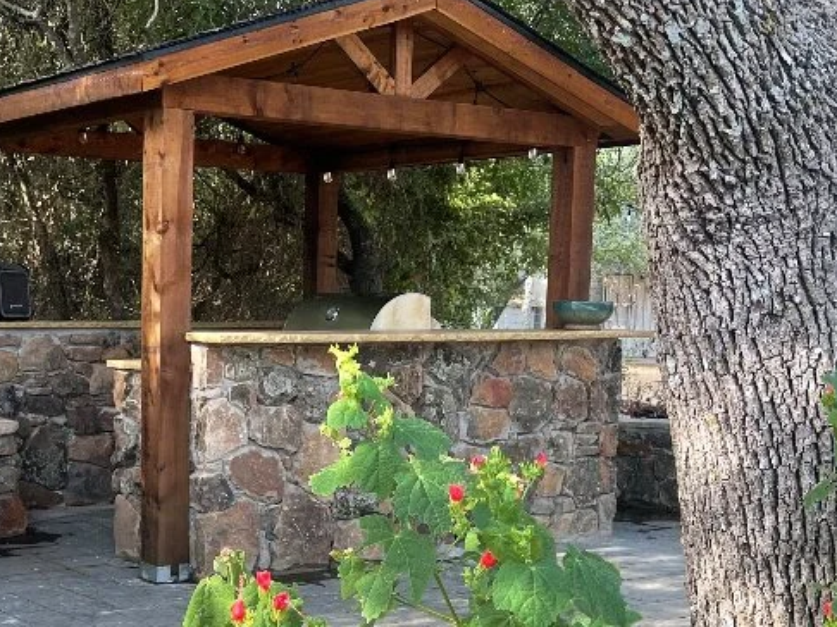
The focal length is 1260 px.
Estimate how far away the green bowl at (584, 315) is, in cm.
674.6
